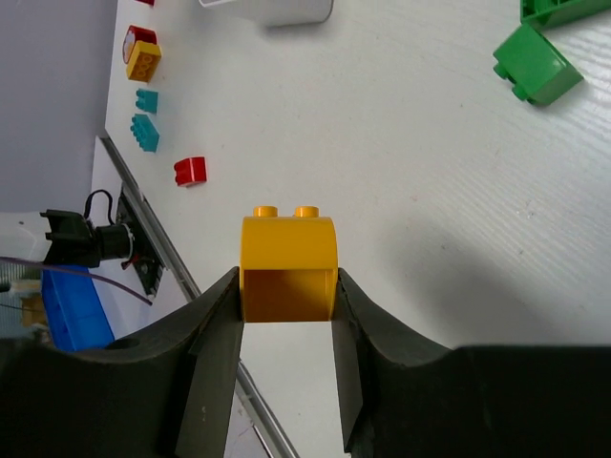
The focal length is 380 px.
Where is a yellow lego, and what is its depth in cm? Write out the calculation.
Location: (287, 253)
Endpoints: (288, 218), (288, 321)
Span in the image = 321 - 218 = 103 px
Actual span ~ 3.7 cm
Distance from the camera = focal length * actual span / span in the image = 380 * 3.7 / 103 = 13.7 cm
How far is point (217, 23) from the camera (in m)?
0.434
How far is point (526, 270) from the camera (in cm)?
21.6
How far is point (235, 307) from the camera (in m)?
0.122
